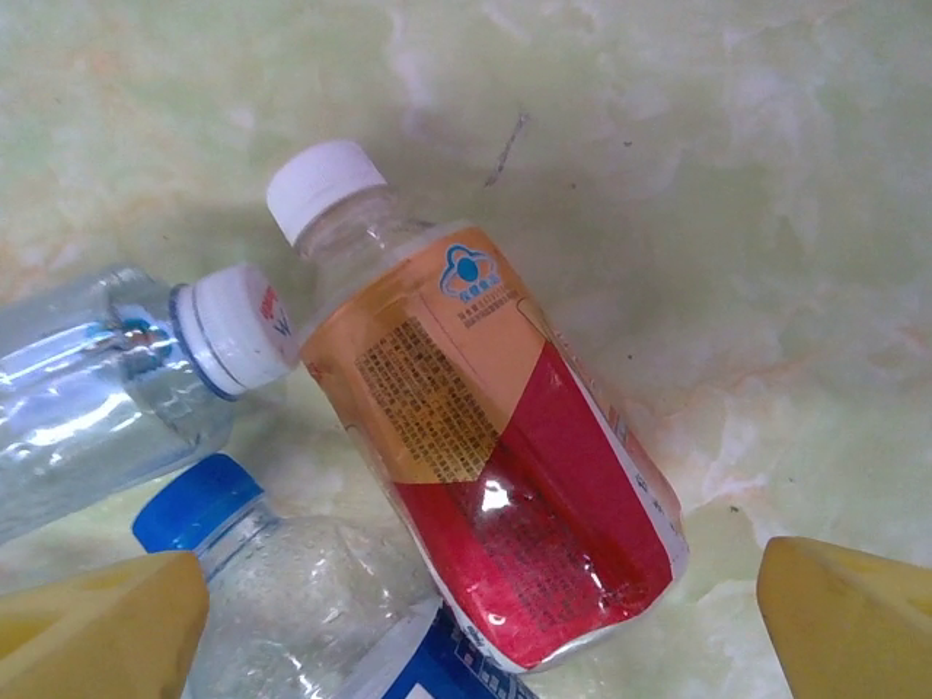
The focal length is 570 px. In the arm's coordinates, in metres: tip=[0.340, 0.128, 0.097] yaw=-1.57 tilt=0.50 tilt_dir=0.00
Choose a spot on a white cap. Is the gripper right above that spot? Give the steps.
White cap: at (331, 171)
Where the gripper would land: (480, 532)
Offset right in the image ≈ -0.035 m
Offset up in the image ≈ 0.085 m
Image right, in the arm's axes = (cos(yaw), sin(yaw)) = (cos(-1.57), sin(-1.57)) = (0.001, -1.000)
Image up, in the arm's axes = (-sin(yaw), cos(yaw)) = (1.000, 0.001)
Move = offset right · image right + offset up · image up = -0.035 · (0.001, -1.000) + 0.085 · (1.000, 0.001) = (0.085, 0.035) m
Goal = tip + move = (0.340, 0.128) + (0.085, 0.035) = (0.425, 0.163) m
Distance to move = √(0.085² + 0.035²) = 0.092 m
Lined up (within 0.02 m)? 0.092 ≥ 0.02, so no
